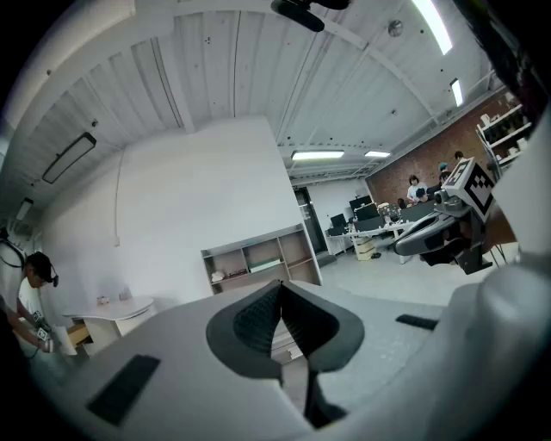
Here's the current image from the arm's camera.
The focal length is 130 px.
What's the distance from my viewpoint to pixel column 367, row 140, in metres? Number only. 2.74
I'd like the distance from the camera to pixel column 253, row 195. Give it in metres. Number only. 1.22
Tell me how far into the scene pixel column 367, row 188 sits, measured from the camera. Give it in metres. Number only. 5.12
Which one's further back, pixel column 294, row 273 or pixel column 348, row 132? pixel column 348, row 132
